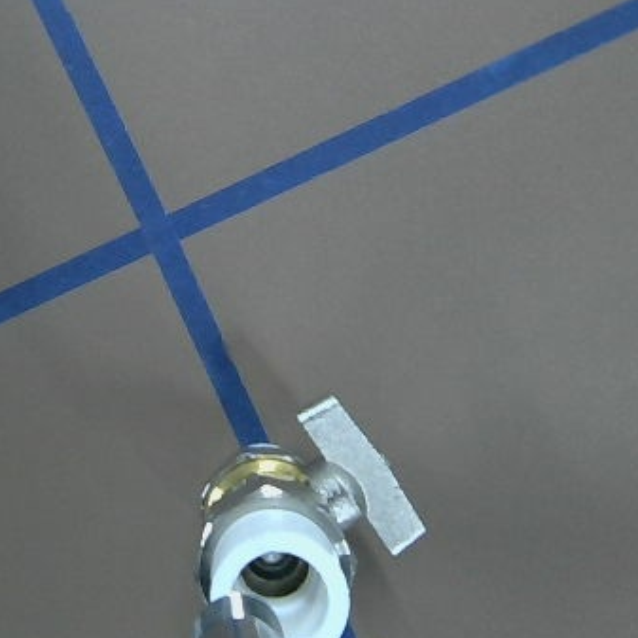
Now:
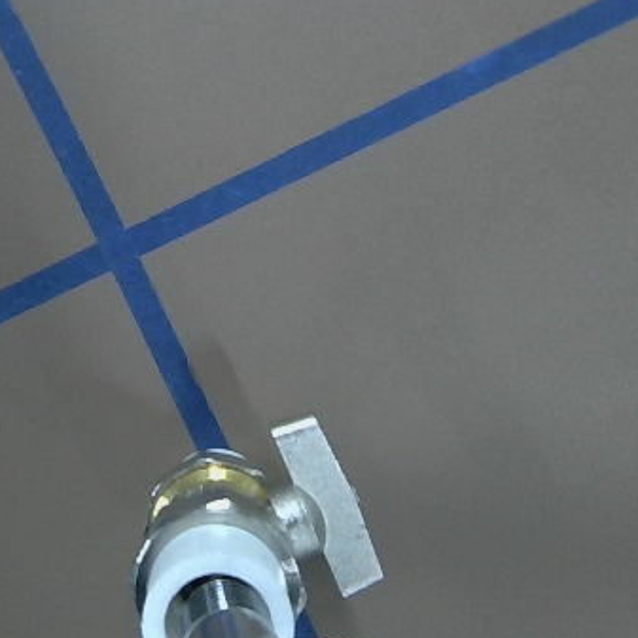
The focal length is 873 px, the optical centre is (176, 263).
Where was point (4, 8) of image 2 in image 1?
[57, 7]
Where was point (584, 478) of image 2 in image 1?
[594, 454]
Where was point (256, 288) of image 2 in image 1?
[288, 272]
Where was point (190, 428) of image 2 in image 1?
[224, 403]
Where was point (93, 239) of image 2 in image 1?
[137, 224]
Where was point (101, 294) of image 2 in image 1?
[142, 275]
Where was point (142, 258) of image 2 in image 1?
[182, 242]
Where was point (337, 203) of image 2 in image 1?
[366, 193]
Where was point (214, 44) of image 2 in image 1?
[253, 43]
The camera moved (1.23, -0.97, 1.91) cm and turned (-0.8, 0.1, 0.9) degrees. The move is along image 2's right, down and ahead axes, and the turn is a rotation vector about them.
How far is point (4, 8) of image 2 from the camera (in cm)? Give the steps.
Same point in image 1: (57, 7)
Lens distortion: small
Without the rotation = (57, 7) rotated by (0.8, -0.1, -0.9) degrees = (51, -4)
Shift in x = 51 - 4 = 47 px
Pixels from centre = 51 - 176 = -125 px
Depth = (focal length * move right - pixels from centre * move ahead) / shift = (873 * 1.23 - (-125) * 1.91) / 47 = (1073.79 - (-238.75)) / 47 = 1312.54 / 47 = 27.9 cm
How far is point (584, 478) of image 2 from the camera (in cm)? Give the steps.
Same point in image 1: (594, 454)
Lens distortion: small
Without the rotation = (594, 454) rotated by (0.8, -0.1, -0.9) degrees = (594, 435)
Shift in y = 435 - 478 = -43 px
Pixels from centre = 435 - 263 = 172 px
Depth = (focal length * move down - pixels from centre * move ahead) / shift = (873 * (-0.97) - 172 * 1.91) / (-43) = (-846.81 - 328.52) / (-43) = -1175.33 / (-43) = 27.3 cm
